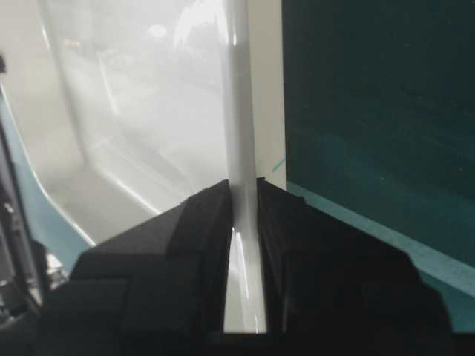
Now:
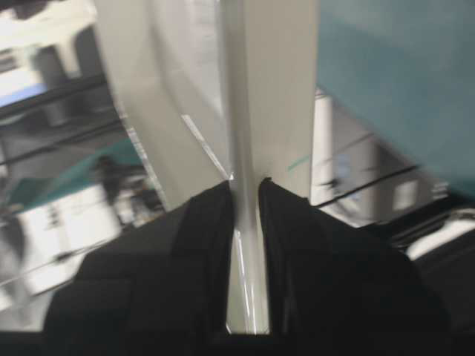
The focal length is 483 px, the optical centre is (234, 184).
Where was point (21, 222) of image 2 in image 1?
out of view
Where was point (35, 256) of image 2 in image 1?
out of view
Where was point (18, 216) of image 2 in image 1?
out of view
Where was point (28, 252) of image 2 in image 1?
out of view
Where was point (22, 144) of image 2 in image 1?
out of view
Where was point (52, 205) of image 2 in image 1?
out of view
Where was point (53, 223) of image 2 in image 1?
out of view
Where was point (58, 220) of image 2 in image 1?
out of view
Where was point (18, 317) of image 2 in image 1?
out of view
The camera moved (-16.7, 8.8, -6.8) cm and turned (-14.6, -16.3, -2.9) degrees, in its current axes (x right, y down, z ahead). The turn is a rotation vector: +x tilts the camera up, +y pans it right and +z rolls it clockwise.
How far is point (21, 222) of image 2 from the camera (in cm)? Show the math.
Match in image 1: out of view, so can't triangulate
Depth: about 323.2 cm
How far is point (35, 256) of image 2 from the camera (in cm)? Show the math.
Match in image 1: out of view, so can't triangulate
Depth: about 334.6 cm
